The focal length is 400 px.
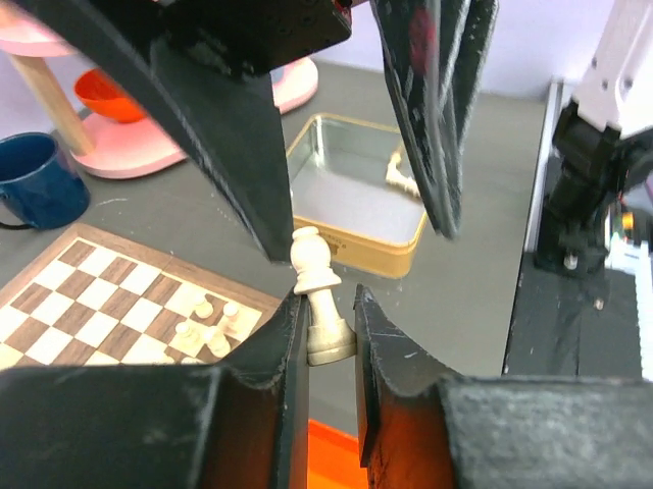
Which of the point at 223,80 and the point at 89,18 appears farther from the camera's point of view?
the point at 223,80

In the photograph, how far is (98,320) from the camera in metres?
0.381

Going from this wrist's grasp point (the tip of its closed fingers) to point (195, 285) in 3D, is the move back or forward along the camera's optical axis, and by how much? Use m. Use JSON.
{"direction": "forward", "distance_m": 0.255}

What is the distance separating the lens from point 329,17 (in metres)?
0.136

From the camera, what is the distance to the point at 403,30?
90 millimetres

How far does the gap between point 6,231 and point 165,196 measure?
195 millimetres

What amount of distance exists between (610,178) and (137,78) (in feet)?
1.389

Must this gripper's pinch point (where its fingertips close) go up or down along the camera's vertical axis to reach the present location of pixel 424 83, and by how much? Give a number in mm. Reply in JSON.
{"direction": "up", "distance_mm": 58}

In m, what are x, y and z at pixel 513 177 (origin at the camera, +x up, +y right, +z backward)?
(0.090, 0.242, -0.528)

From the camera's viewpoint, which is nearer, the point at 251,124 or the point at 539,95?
the point at 251,124

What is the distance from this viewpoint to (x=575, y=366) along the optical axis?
0.364 metres

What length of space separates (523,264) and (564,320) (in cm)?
7.3

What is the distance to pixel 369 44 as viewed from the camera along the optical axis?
732 millimetres

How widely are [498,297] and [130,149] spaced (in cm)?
50.4

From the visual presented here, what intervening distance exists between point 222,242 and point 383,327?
0.396 metres

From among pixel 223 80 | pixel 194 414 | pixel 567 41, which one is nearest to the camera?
pixel 194 414

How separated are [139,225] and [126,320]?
15.3cm

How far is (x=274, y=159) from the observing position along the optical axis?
0.155 m

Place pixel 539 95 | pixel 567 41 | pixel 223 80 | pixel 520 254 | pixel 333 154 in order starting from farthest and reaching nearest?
pixel 539 95
pixel 567 41
pixel 333 154
pixel 520 254
pixel 223 80

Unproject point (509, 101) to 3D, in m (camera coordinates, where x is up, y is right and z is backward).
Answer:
(0.234, 0.289, -0.643)

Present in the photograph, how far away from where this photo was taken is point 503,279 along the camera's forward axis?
43.0 cm

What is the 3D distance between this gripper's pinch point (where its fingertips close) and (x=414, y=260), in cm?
31.3

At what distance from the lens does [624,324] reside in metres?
0.387

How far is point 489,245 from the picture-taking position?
460 millimetres

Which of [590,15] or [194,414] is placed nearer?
[194,414]

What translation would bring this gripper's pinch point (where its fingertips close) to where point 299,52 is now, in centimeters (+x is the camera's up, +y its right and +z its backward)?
(9.4, -1.3, -0.4)

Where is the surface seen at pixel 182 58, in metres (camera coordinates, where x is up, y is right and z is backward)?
(0.057, -0.046, -0.121)
